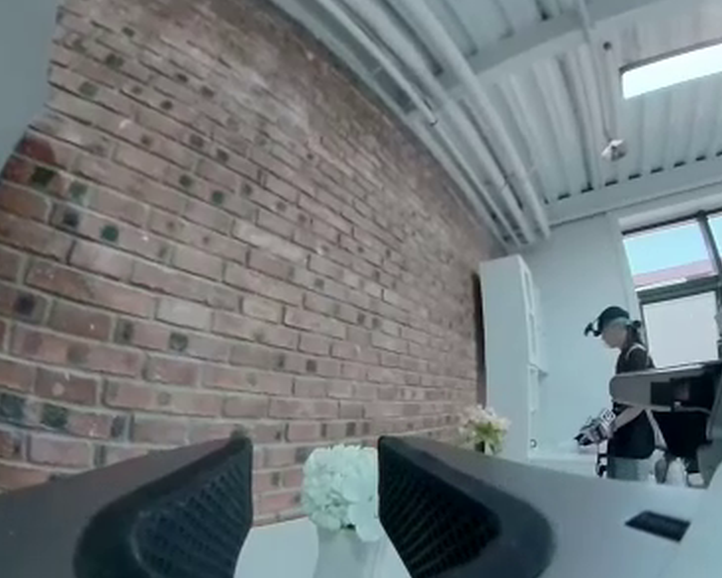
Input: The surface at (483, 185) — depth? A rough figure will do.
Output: ~221 cm
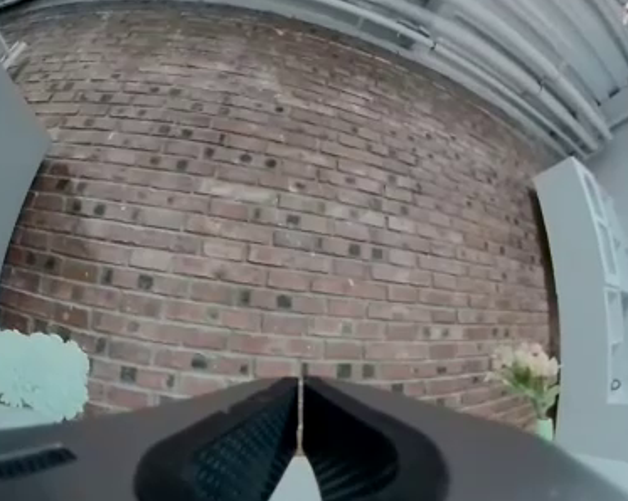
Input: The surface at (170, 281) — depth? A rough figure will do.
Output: ~59 cm
